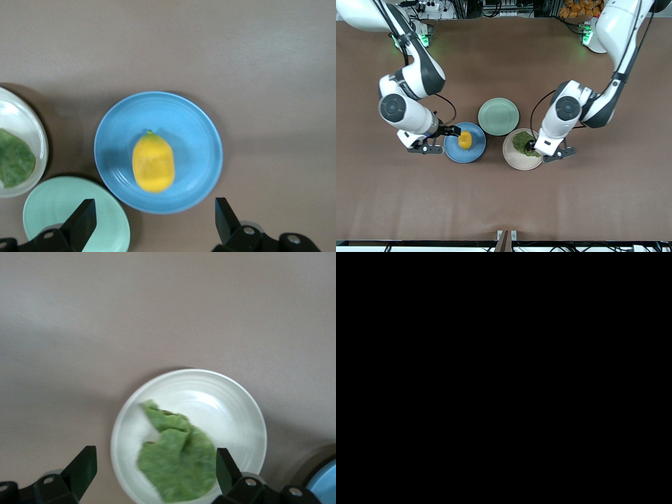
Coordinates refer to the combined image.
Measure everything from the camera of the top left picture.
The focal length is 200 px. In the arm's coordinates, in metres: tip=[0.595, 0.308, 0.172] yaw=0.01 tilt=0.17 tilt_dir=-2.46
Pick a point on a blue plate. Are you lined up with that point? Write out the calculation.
Blue plate: pixel (196, 137)
Spot straight below the gripper: (174, 142)
Offset right in the image: about 0.034 m
Offset up in the image: about 0.010 m
Image right, in the arm's axes = (cos(yaw), sin(yaw)) = (cos(0.01), sin(0.01)) = (1.000, 0.010)
Image up, in the arm's axes = (-sin(yaw), cos(yaw)) = (-0.010, 1.000)
Move = offset right * image right + offset up * image up = 0.034 * (1.000, 0.010) + 0.010 * (-0.010, 1.000) = (0.034, 0.010) m
Target = tip + move = (0.595, 0.308) + (0.034, 0.010) = (0.629, 0.318) m
Length of the move = sqrt(0.034^2 + 0.010^2) = 0.035 m
Lined up (within 0.02 m)? 0.035 >= 0.02, so no
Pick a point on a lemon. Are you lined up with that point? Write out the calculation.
Lemon: pixel (153, 163)
Spot straight below the gripper: (174, 142)
Offset right in the image: about -0.024 m
Offset up in the image: about -0.016 m
Image right, in the arm's axes = (cos(yaw), sin(yaw)) = (cos(0.01), sin(0.01)) = (1.000, 0.010)
Image up, in the arm's axes = (-sin(yaw), cos(yaw)) = (-0.010, 1.000)
Move = offset right * image right + offset up * image up = -0.024 * (1.000, 0.010) + (-0.016) * (-0.010, 1.000) = (-0.024, -0.016) m
Target = tip + move = (0.595, 0.308) + (-0.024, -0.016) = (0.571, 0.292) m
Length of the move = sqrt((-0.024)^2 + (-0.016)^2) = 0.029 m
Lined up (within 0.02 m)? 0.029 >= 0.02, so no
